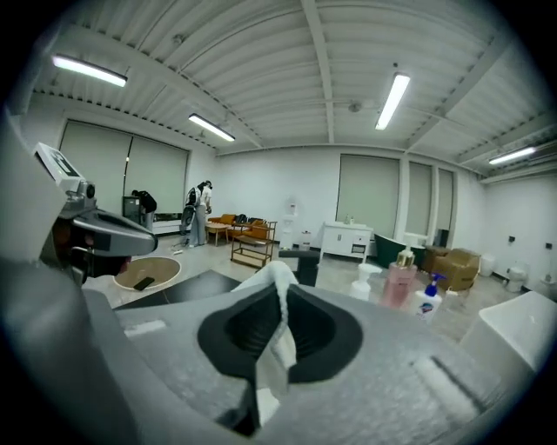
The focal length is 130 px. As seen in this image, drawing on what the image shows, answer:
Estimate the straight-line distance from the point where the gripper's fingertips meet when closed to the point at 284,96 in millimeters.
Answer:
2672

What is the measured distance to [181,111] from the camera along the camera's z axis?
1.942 metres

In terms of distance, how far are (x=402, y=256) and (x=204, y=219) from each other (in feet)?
10.794

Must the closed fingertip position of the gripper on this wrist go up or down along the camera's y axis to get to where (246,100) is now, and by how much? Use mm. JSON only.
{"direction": "up", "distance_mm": 2178}

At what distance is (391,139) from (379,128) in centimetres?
116.8

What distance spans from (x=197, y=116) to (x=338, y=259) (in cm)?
408.6

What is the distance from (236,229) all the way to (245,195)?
1.207 metres

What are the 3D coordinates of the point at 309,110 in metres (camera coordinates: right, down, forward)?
(0.522, -2.054, 2.074)

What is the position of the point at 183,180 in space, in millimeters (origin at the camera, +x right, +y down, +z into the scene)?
(-3090, -1214, 3511)

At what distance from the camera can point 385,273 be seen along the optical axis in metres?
2.102

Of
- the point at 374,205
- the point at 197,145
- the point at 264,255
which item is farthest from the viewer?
the point at 197,145

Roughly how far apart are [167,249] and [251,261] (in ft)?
6.306

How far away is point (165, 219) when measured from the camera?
322.2cm

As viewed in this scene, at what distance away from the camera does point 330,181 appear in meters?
3.189

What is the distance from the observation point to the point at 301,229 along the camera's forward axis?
3.482m

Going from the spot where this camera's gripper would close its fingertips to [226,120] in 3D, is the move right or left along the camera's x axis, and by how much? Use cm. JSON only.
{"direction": "left", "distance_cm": 110.9}

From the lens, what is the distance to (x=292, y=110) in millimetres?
2122

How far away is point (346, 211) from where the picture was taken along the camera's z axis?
10.413ft

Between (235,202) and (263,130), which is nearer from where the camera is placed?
(263,130)

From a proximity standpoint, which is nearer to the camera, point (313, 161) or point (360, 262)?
point (360, 262)

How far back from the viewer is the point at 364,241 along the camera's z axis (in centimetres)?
250.6

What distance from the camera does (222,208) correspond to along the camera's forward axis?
4395mm

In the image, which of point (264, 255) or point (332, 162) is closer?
point (264, 255)

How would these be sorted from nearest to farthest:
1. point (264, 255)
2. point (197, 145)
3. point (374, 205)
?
point (264, 255), point (374, 205), point (197, 145)

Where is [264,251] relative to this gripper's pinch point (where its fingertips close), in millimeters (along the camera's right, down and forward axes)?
(-397, 698, 2864)

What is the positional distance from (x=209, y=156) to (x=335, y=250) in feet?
15.885

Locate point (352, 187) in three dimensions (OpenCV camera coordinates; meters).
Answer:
(1.785, -0.807, 3.095)
